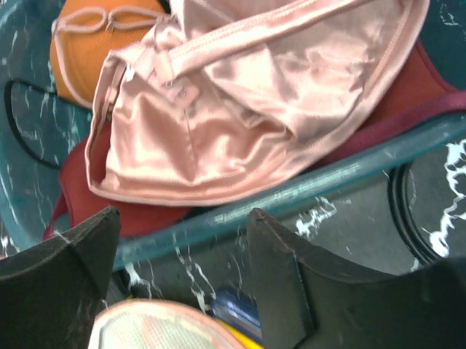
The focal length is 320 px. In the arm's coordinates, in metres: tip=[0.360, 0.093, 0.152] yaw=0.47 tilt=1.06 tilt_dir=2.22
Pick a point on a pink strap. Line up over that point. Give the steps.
Pink strap: pixel (461, 101)
Going straight down, the gripper lands at: (210, 217)
Gap right in the image ≈ 0.139 m
Gap up in the image ≈ 0.056 m
Image right, in the arm's axes = (cos(yaw), sin(yaw)) = (cos(0.47), sin(0.47)) = (0.892, 0.453)
Image up, in the arm's axes = (-sin(yaw), cos(yaw)) = (-0.453, 0.892)
Move = gap right · image right + gap up · image up = 0.139 · (0.892, 0.453) + 0.056 · (-0.453, 0.892) = (0.099, 0.113) m
Target = tip + move = (0.360, 0.093) + (0.099, 0.113) = (0.459, 0.206) m
Length of the move = √(0.099² + 0.113²) = 0.150 m
Lined up before the move (within 0.02 m)? 0.150 ≥ 0.02, so no
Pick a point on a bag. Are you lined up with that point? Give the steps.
Bag: pixel (252, 80)
Going straight down, the gripper lands at: (210, 217)
Gap right in the image ≈ 0.031 m
Gap up in the image ≈ 0.085 m
Image right, in the arm's axes = (cos(yaw), sin(yaw)) = (cos(0.47), sin(0.47)) = (0.892, 0.453)
Image up, in the arm's axes = (-sin(yaw), cos(yaw)) = (-0.453, 0.892)
Move = gap right · image right + gap up · image up = 0.031 · (0.892, 0.453) + 0.085 · (-0.453, 0.892) = (-0.011, 0.090) m
Target = tip + move = (0.360, 0.093) + (-0.011, 0.090) = (0.349, 0.183) m
Length of the move = √((-0.011)² + 0.090²) = 0.091 m
Lined up (within 0.02 m)? 0.091 ≥ 0.02, so no
